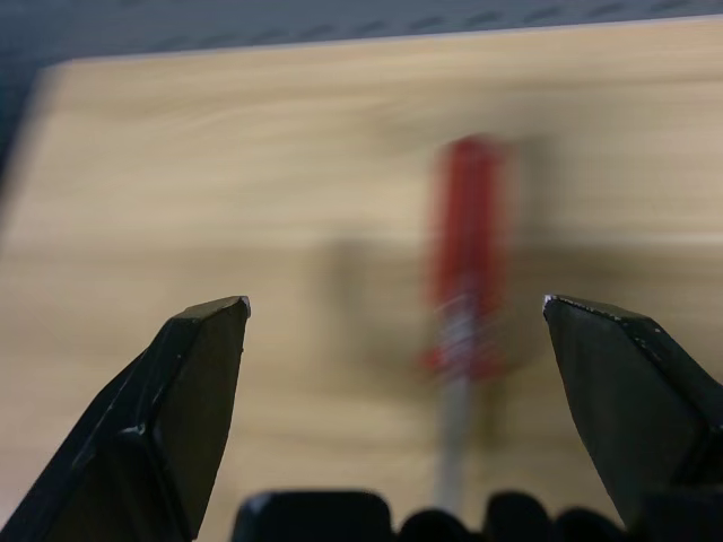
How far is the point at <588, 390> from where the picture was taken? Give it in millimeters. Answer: 84
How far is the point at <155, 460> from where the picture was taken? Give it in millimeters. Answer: 62
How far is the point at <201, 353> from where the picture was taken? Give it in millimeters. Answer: 75
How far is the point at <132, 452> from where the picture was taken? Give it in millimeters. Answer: 60
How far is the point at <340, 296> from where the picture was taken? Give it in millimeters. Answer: 162
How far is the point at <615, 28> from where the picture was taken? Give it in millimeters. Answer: 178
